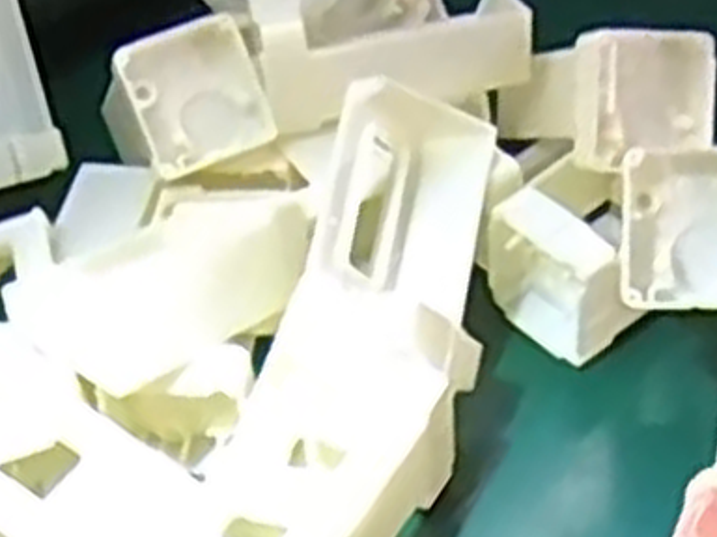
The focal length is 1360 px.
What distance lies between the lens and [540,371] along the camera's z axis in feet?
1.716

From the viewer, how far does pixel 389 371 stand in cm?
45.7

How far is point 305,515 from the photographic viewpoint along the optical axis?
17.24 inches

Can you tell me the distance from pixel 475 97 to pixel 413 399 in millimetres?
161

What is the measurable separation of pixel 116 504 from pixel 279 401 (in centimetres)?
6.4

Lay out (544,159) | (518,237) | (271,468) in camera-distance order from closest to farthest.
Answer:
1. (271,468)
2. (518,237)
3. (544,159)

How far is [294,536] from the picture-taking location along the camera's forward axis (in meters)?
0.432

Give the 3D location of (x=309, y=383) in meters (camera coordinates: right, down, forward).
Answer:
(-0.017, 0.039, 0.461)

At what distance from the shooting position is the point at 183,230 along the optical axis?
509 millimetres

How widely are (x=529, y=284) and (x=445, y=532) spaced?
110 mm

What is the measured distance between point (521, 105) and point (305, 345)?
17.7cm

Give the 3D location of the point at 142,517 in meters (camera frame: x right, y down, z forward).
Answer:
(-0.069, 0.080, 0.434)

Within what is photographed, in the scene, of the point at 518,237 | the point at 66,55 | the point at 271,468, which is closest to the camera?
the point at 271,468

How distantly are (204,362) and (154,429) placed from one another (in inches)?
2.22

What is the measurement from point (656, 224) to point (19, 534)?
0.236 m

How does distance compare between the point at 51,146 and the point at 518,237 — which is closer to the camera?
the point at 518,237

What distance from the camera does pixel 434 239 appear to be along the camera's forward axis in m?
0.528

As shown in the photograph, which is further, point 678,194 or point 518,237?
point 518,237

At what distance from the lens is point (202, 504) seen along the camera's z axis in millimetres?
439

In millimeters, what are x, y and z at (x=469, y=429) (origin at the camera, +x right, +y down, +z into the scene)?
(41, 59, 494)

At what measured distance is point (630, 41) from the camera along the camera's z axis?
0.527 m

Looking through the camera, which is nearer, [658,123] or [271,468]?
[271,468]

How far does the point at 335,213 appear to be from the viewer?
0.491m
